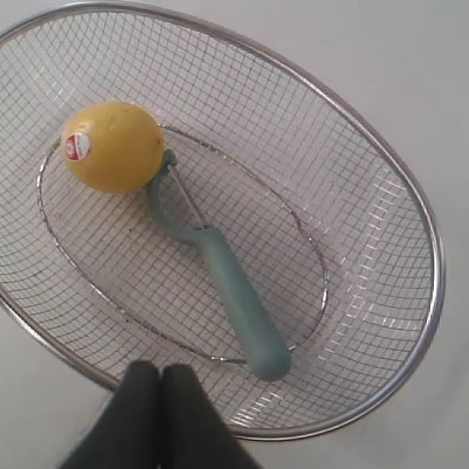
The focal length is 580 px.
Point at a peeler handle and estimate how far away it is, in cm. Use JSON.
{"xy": [263, 345], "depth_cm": 32.5}
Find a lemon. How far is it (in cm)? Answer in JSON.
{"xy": [112, 139], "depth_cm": 32.1}
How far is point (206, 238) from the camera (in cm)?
36.1
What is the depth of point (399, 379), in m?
0.28
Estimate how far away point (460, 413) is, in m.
0.33
